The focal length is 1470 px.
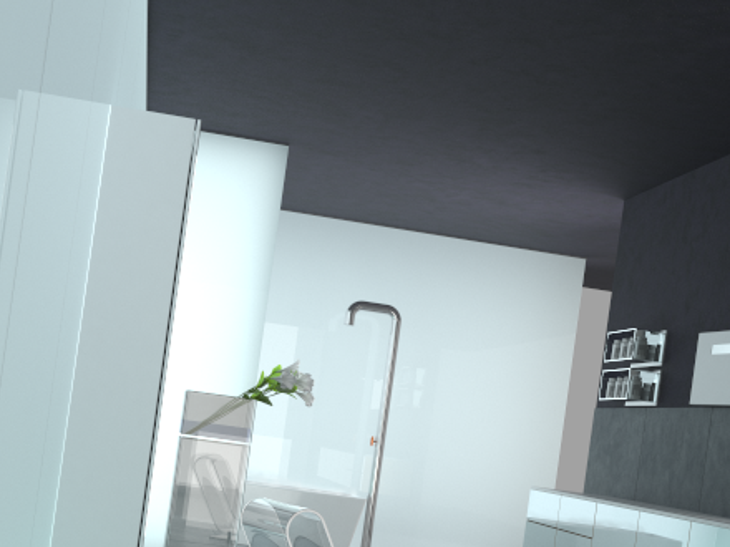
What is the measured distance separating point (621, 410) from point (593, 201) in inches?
88.0

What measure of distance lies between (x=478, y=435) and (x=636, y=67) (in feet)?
27.9

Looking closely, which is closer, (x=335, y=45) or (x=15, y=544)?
(x=15, y=544)

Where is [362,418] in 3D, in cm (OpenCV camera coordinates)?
(-3, 168, 1696)

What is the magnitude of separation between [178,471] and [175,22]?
3.97 meters

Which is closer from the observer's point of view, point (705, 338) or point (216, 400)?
point (705, 338)

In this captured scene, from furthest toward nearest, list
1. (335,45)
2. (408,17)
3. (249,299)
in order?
(249,299), (335,45), (408,17)

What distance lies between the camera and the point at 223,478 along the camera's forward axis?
12.1m

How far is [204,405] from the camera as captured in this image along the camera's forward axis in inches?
477

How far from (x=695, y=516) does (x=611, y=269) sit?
350 inches

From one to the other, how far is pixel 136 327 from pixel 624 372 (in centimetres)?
660

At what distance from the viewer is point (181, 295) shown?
42.5ft

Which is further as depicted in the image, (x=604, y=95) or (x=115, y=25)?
(x=604, y=95)

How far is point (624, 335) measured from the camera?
1254cm

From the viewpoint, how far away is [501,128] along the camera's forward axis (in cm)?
1144

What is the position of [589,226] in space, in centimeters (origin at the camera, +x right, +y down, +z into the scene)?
(232, -48, 1530)

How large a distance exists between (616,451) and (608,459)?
207mm

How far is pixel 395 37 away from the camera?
937 cm

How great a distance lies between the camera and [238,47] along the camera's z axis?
10.2 metres

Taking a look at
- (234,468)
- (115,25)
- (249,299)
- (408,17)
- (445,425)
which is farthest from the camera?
(445,425)

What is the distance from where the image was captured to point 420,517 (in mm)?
16953

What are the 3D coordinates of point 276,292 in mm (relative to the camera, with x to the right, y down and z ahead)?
(-1015, 227, 16952)

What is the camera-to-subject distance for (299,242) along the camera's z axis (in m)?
17.0
